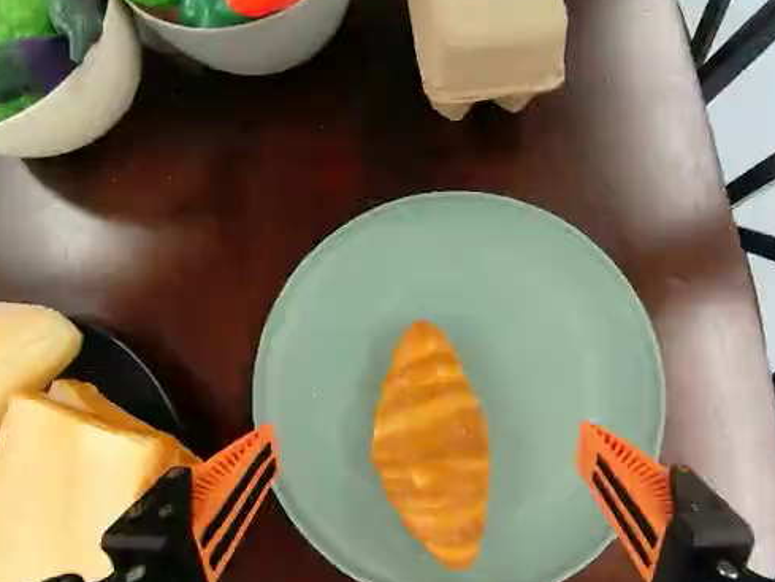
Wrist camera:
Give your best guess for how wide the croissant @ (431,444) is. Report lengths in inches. 2.5
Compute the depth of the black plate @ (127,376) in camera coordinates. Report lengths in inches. 9.8
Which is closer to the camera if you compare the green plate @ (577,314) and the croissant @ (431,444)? croissant
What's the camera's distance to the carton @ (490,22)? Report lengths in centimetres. 21.9
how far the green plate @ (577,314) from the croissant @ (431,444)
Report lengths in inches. 5.1
